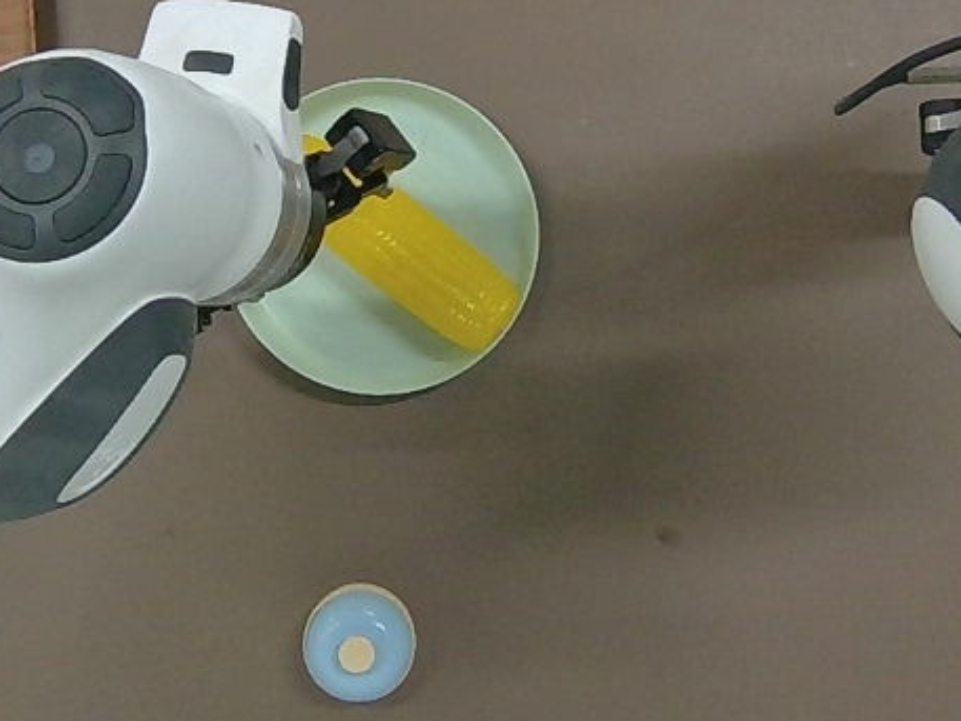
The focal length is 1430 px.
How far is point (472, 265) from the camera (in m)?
0.810
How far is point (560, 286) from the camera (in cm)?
84.8
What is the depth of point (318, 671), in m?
0.806
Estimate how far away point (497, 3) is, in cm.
86.8
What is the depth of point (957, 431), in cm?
84.2
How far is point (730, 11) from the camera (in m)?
0.870
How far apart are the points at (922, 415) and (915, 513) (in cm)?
5.8
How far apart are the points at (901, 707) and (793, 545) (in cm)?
11.1
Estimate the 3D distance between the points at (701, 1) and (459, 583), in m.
0.377
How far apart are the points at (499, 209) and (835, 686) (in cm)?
33.9
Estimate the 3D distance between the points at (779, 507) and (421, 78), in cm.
32.9
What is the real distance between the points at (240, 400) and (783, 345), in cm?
32.2
